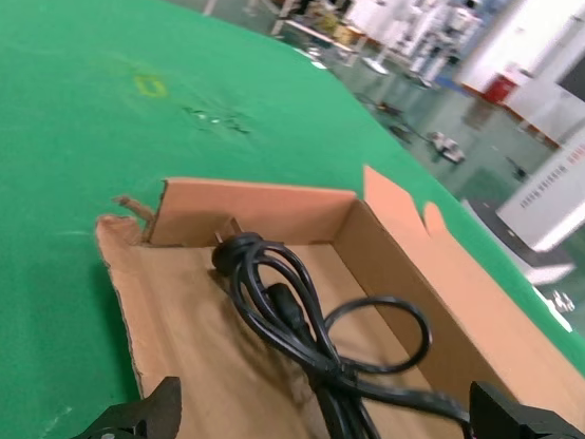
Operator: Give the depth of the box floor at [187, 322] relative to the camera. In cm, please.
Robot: Approx. 24.7 centimeters
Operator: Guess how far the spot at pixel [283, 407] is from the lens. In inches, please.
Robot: Approx. 9.3 inches
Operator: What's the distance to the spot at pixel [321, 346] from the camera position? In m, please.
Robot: Approx. 0.242 meters
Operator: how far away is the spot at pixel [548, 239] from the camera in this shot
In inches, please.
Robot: Approx. 84.5 inches
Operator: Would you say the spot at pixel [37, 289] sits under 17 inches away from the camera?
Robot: Yes
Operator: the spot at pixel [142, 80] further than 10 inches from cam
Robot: Yes
